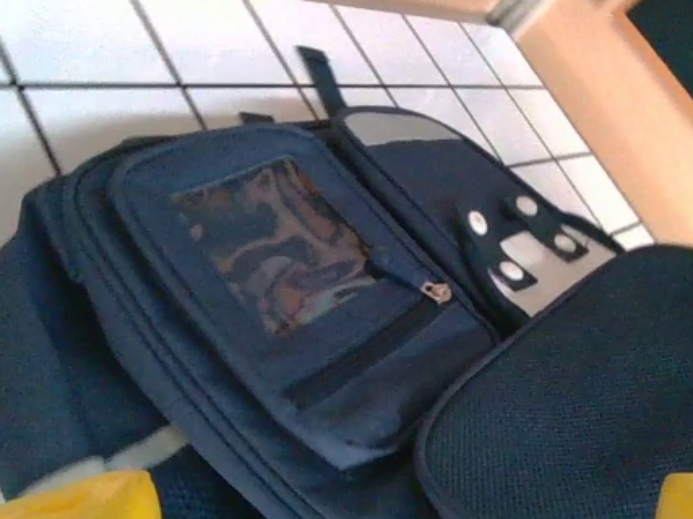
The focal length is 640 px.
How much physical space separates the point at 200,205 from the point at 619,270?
20.4 centimetres

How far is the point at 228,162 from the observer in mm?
306

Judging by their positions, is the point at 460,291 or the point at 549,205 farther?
the point at 549,205

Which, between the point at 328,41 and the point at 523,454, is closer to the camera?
the point at 523,454

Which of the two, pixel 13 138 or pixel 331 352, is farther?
pixel 13 138

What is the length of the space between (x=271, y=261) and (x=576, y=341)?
0.135m

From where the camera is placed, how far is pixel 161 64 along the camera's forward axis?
431 mm

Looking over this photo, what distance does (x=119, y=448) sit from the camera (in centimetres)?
23.6

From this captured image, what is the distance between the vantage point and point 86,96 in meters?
0.383

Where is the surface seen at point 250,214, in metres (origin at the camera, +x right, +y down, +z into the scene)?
(-0.043, -0.020, 0.297)

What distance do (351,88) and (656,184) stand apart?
1.412 ft

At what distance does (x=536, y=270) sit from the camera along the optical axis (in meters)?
0.347

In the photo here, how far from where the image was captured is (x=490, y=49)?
0.740m

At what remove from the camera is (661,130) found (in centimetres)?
73.7

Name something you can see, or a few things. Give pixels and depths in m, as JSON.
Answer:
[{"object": "bag", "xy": [304, 286], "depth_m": 0.283}]

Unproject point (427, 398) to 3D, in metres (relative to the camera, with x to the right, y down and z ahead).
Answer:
(0.033, 0.055, 0.254)

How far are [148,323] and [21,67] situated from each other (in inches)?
8.33

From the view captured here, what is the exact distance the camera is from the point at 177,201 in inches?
10.96
